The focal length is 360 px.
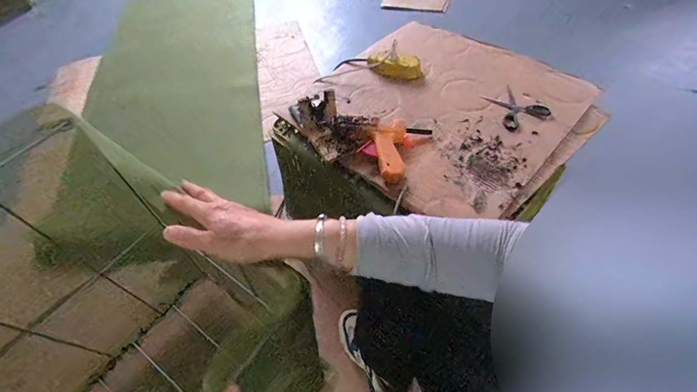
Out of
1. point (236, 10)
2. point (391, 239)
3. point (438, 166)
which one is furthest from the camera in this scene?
point (236, 10)

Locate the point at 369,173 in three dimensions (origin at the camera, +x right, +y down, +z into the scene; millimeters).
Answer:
(42, -46, 730)

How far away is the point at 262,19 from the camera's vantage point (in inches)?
68.58

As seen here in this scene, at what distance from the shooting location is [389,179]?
2.286 feet

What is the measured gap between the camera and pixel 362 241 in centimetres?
34.5

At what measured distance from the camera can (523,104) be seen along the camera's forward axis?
2.696 feet

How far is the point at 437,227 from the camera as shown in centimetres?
34.9

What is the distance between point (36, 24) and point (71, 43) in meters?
0.170

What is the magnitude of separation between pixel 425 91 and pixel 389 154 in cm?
25.2

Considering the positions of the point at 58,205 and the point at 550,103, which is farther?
the point at 58,205

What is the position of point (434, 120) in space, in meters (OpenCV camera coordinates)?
(0.191, -0.167, 0.807)

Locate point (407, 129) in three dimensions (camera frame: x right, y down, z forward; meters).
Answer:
(0.128, -0.144, 0.781)

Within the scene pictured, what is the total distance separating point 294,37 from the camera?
1.663 meters

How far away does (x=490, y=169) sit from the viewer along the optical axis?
70.6 cm

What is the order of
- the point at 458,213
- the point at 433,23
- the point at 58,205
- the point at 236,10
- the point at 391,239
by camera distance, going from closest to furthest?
the point at 391,239 → the point at 458,213 → the point at 58,205 → the point at 236,10 → the point at 433,23

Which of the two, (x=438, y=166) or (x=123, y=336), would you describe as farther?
(x=123, y=336)

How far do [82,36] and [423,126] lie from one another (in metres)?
2.367

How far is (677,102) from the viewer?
114.8 cm

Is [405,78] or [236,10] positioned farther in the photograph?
[236,10]

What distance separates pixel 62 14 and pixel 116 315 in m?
2.110

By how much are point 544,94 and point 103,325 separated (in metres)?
1.140

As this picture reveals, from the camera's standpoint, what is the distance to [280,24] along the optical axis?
1.734 meters

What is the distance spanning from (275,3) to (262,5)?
6.9 centimetres
